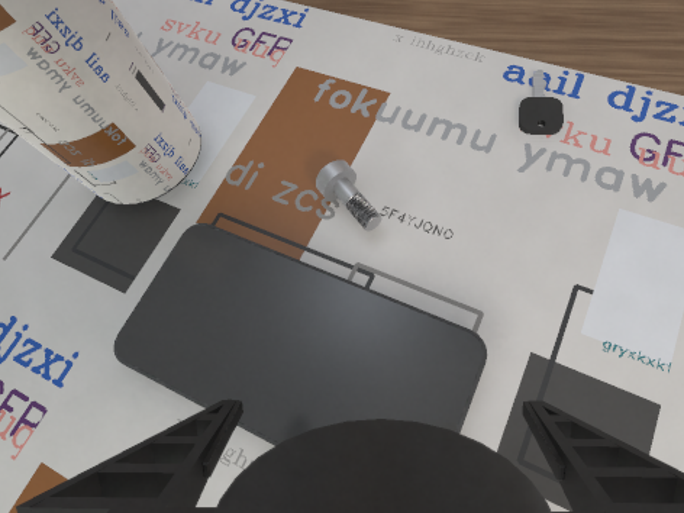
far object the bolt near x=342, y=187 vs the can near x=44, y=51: the bolt
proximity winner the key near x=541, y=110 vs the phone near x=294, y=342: the phone
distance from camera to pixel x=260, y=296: 20 centimetres
